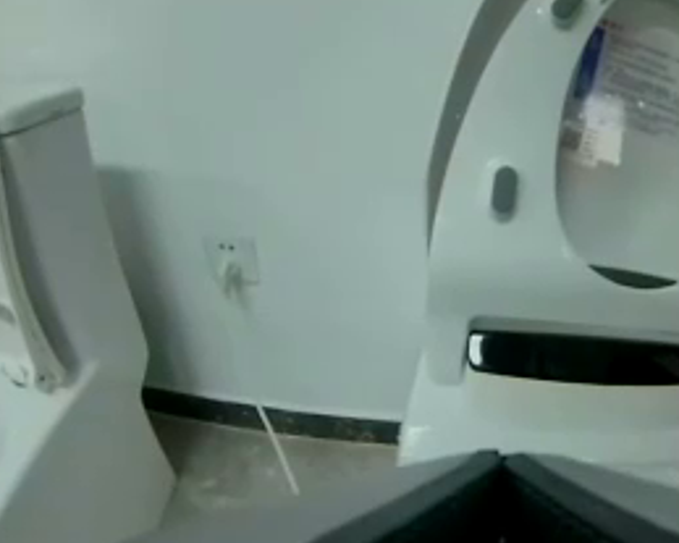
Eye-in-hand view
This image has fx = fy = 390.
### Compute the depth of the point at (211, 171) in camera coordinates. Reply in plain English.
Seen from the camera, the point at (211, 171) lies at a depth of 0.588m.

### How far away from the viewer does the point at (541, 255) sit? Reply in plain English.
The camera sees the point at (541, 255) at a depth of 0.297m.

### Who's closer to the camera, the point at (279, 234) or the point at (216, 350)? Reply in plain English.
Of the point at (279, 234) and the point at (216, 350), nearest the camera position is the point at (279, 234).

### What's the z-distance of the point at (441, 66) from the camera? Reply in plain English.
The depth of the point at (441, 66) is 0.428m.

### distance from camera to the point at (520, 331)? Reply in plain English.
Looking through the camera, the point at (520, 331) is about 0.364m away.

